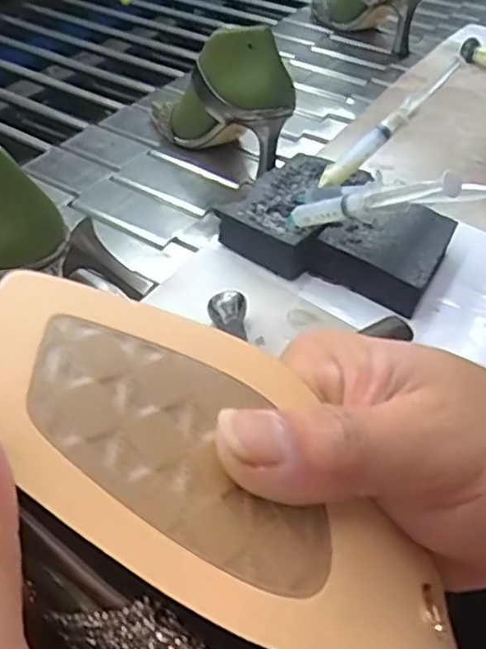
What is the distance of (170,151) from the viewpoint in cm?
75.4

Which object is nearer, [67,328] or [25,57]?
[67,328]

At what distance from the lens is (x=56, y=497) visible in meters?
0.130

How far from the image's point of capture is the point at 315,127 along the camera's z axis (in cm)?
80.2

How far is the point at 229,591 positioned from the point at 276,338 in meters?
0.328

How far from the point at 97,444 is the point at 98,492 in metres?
0.012

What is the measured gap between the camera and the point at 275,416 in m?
0.163

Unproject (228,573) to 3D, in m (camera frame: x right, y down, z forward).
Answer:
(-0.003, 0.054, 0.145)

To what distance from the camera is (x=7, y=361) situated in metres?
0.142

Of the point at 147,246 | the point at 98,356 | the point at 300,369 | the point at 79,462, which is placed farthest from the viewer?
the point at 147,246

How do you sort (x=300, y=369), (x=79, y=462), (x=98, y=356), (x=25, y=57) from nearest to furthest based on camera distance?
(x=79, y=462), (x=98, y=356), (x=300, y=369), (x=25, y=57)

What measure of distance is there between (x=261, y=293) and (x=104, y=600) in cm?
37.4

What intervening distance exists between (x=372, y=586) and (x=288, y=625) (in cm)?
3.4

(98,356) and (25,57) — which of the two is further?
(25,57)

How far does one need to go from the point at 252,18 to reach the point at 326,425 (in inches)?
43.21

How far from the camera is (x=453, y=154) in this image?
0.665 m

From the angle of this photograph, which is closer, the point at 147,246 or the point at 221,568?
the point at 221,568

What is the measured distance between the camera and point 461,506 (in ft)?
0.572

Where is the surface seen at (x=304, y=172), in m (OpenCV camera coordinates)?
(0.054, -0.133, 0.569)

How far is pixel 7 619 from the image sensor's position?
0.111m

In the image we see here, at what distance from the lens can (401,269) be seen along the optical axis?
0.475 m

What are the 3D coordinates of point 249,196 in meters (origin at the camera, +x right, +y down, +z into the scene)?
(0.005, -0.105, 0.532)

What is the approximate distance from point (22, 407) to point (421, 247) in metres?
0.410
